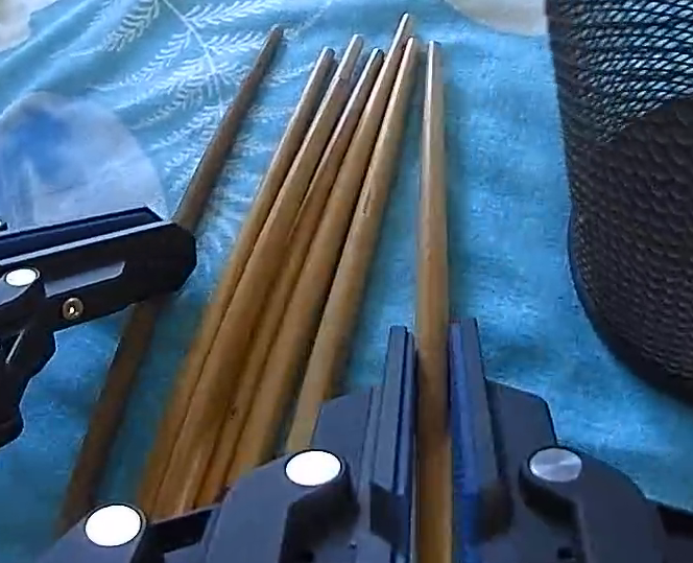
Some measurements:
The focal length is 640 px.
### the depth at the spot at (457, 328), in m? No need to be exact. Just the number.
0.12

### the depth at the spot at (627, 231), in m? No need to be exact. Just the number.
0.09

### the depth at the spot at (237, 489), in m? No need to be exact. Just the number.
0.08

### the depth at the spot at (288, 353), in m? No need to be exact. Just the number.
0.14

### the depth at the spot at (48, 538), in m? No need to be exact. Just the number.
0.14

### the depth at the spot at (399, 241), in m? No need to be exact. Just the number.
0.15

